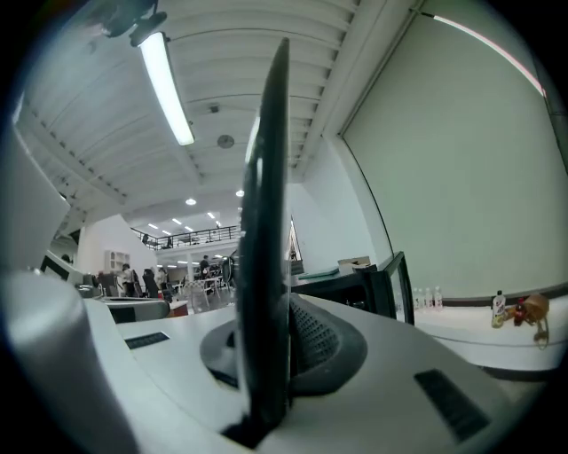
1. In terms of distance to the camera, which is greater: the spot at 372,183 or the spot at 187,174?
the spot at 187,174
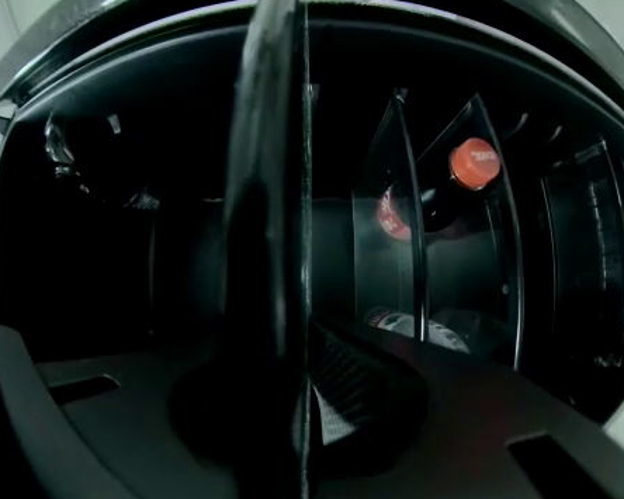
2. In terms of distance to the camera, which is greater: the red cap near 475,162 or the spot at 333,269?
the spot at 333,269
